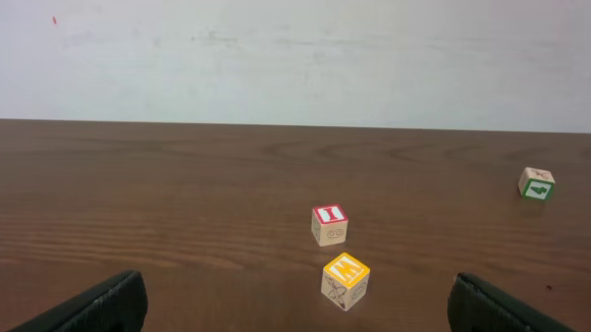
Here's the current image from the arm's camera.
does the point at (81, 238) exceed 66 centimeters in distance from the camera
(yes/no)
no

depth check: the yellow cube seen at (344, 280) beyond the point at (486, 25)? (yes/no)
no

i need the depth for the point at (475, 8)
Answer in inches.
Close to 21.7 inches.

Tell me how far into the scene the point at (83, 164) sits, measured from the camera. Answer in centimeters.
The depth is 48.9 centimeters.

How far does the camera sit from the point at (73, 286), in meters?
Roughly 0.295 meters.

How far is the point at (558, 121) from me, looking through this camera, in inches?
25.2 inches, roughly.

